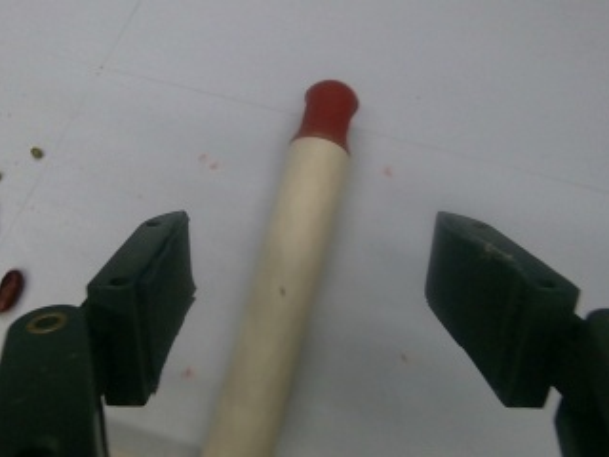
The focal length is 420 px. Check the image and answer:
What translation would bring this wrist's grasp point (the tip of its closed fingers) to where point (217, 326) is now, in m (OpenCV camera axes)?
(-0.032, 0.028, 0.031)

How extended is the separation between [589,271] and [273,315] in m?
0.121

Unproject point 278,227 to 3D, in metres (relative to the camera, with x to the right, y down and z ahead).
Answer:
(-0.010, 0.000, 0.150)

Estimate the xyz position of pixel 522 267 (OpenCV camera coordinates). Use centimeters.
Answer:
(3.9, 0.7, 7.6)

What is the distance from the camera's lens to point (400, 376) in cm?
14.3

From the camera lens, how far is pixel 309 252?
148mm

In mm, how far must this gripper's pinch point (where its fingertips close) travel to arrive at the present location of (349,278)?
46

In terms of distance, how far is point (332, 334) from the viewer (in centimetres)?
14.6

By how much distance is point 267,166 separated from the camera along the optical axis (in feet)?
0.553

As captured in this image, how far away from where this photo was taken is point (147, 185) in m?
0.162

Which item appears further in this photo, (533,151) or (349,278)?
(533,151)

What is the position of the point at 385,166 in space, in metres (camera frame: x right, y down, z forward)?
(0.033, -0.025, 0.173)

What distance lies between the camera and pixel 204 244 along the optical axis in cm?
15.4

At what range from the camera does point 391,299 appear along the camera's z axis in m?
0.153

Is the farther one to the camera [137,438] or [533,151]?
[533,151]

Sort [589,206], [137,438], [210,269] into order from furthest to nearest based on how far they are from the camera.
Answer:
[589,206]
[210,269]
[137,438]

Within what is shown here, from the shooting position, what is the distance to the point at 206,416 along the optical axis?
133 millimetres

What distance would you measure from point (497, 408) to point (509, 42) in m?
0.164

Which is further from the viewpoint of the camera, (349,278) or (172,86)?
(172,86)

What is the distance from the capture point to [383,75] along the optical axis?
19.0 centimetres

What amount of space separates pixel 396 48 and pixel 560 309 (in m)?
0.159

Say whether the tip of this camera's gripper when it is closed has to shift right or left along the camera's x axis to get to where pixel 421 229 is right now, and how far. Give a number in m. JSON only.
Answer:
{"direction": "right", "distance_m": 0.044}

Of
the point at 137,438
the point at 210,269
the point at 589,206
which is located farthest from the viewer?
the point at 589,206

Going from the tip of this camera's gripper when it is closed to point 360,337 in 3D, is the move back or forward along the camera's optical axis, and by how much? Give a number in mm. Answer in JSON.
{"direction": "forward", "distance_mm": 34}

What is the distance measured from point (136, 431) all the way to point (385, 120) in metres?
0.152

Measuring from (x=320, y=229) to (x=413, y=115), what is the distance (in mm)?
72

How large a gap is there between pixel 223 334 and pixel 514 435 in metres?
0.102
